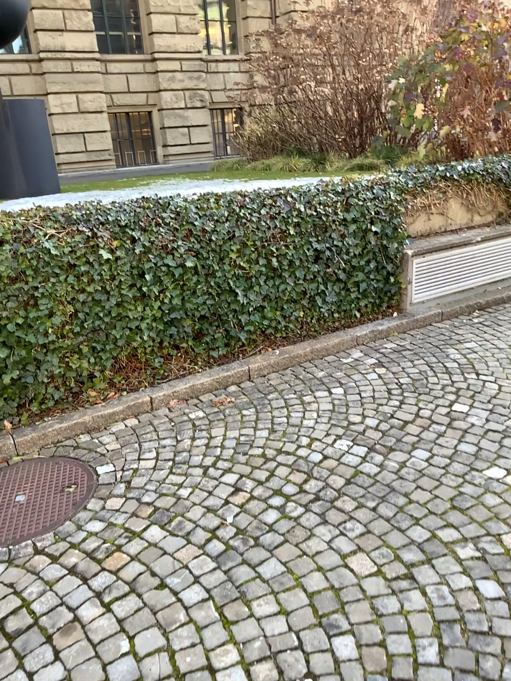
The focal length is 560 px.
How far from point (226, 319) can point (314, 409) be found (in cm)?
101

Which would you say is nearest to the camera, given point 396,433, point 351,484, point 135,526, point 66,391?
point 135,526

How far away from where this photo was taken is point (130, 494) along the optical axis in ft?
8.98

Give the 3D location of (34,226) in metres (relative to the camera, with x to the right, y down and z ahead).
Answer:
(-1.32, -0.64, 3.39)

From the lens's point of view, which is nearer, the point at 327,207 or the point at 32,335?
the point at 32,335

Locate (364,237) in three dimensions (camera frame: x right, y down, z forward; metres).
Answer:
(0.91, -0.79, 4.65)

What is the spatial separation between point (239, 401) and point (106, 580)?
61.5 inches

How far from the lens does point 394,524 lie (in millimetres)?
2408

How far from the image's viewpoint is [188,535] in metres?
2.44

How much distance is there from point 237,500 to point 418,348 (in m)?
2.20

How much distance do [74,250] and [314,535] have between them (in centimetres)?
218

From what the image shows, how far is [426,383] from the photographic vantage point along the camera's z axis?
372 centimetres

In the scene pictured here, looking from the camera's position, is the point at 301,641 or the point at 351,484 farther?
the point at 351,484

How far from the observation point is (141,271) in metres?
3.65

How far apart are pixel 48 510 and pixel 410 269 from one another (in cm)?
350

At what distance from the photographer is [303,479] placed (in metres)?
2.78

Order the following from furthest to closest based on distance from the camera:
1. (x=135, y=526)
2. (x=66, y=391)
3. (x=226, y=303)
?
(x=226, y=303), (x=66, y=391), (x=135, y=526)

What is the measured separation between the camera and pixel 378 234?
4.70 m

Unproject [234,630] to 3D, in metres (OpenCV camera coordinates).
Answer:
(-0.07, 1.02, 1.94)

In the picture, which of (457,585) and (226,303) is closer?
(457,585)

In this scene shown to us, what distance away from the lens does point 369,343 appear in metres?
4.40

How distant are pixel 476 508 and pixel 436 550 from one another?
1.19ft

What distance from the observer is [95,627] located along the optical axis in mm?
1993
